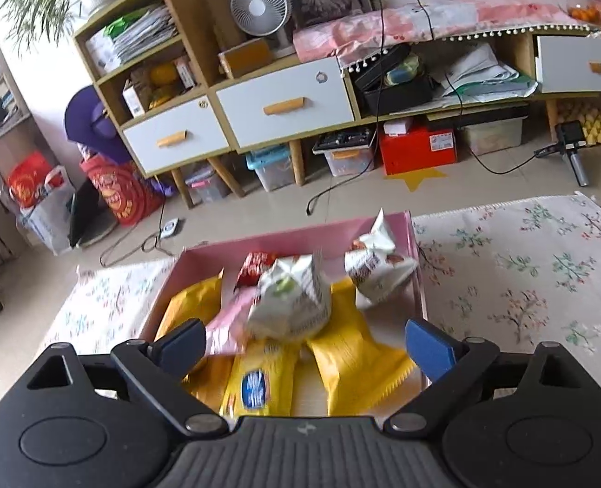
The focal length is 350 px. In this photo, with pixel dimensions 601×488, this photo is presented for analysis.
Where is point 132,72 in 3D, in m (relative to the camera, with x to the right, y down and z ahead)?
(-0.593, -0.601, 1.005)

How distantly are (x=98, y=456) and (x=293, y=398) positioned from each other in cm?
23.0

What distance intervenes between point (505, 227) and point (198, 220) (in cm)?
107.1

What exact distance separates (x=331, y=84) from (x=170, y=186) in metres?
0.72

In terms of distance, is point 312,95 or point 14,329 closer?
point 312,95

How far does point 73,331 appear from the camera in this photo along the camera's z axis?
42.5cm

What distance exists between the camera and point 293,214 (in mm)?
1058

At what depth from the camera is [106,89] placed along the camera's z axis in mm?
977

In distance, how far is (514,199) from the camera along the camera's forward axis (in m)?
0.79

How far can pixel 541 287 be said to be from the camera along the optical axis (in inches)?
9.91

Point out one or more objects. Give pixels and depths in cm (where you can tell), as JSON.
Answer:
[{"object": "yellow packs", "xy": [355, 353], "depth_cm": 22.0}, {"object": "white bag", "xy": [290, 302], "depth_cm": 23.1}, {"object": "box", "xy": [411, 250]}]

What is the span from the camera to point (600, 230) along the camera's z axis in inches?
10.38

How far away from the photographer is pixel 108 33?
2.697 feet

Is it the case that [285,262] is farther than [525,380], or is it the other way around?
[285,262]

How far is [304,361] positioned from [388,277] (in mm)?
97

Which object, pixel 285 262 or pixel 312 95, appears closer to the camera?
pixel 285 262

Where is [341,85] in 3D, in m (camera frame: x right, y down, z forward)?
(0.111, -0.436, 0.878)

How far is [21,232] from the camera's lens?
157.9cm
